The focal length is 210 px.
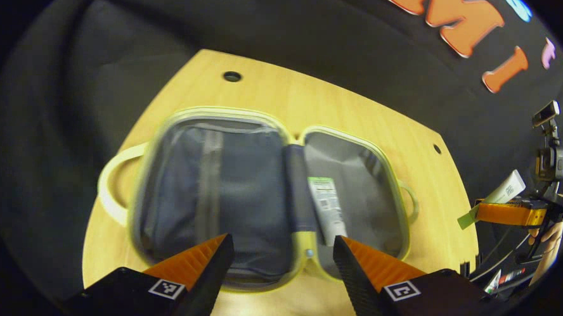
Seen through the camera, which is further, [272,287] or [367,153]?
[367,153]

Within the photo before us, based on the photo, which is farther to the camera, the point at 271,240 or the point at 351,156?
the point at 351,156

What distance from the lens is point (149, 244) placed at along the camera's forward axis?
178mm

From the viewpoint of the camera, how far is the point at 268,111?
1.542 ft

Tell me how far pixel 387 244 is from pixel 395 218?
0.052 m

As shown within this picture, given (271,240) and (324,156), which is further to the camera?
(324,156)

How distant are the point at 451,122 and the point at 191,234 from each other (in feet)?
3.281

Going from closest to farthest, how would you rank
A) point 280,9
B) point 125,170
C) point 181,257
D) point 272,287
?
point 181,257 < point 272,287 < point 125,170 < point 280,9

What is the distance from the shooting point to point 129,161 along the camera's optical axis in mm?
259

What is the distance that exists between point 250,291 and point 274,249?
71 millimetres

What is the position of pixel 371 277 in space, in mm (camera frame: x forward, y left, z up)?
(78, -45, -69)

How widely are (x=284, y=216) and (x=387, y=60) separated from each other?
54.5 centimetres

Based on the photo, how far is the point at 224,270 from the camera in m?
0.113

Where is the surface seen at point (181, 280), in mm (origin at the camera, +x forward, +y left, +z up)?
(74, 50, -69)

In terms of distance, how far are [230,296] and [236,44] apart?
0.647m

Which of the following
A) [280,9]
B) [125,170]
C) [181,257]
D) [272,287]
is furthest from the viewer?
[280,9]

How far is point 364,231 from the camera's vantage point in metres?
0.310

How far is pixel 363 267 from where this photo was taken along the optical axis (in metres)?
0.090

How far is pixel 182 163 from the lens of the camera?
0.265 m

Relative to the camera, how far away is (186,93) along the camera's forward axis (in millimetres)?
405

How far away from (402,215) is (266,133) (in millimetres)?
284

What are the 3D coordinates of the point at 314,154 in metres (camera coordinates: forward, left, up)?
(0.394, -0.065, 0.007)

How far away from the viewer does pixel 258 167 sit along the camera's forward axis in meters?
0.293
